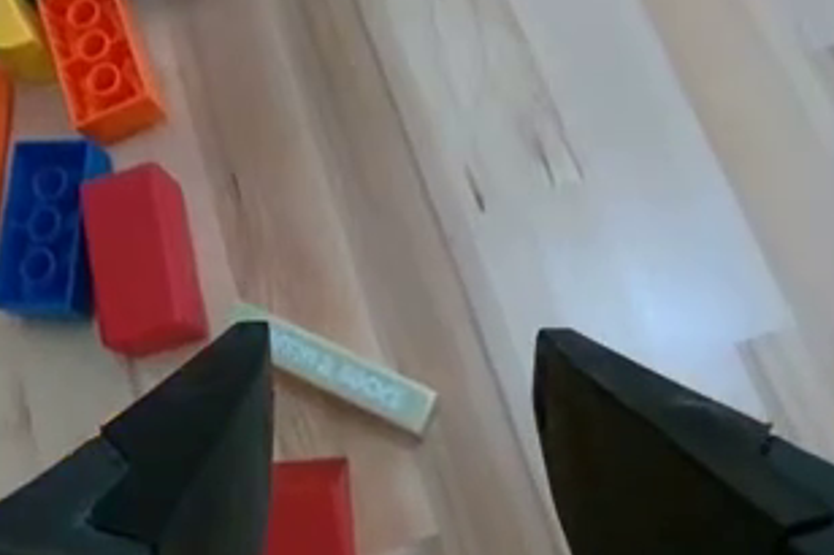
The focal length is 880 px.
Q1. If the yellow block at pixel column 1, row 14 were moved halfway toward the red block at pixel column 152, row 318, would it then be left of the red block at pixel column 152, row 318 in the camera's view?
A. no B. yes
A1. B. yes

Q2. If the robot kept only the right half of the image, would the yellow block at pixel column 1, row 14 still be visible?
A. no B. yes
A2. A. no

